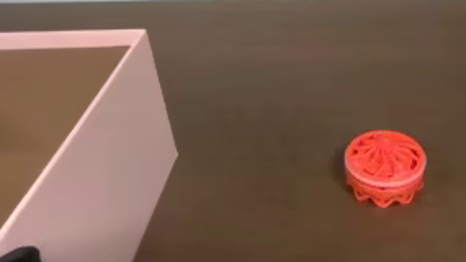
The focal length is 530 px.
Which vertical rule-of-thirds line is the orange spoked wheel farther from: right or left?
left

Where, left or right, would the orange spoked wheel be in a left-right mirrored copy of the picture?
left

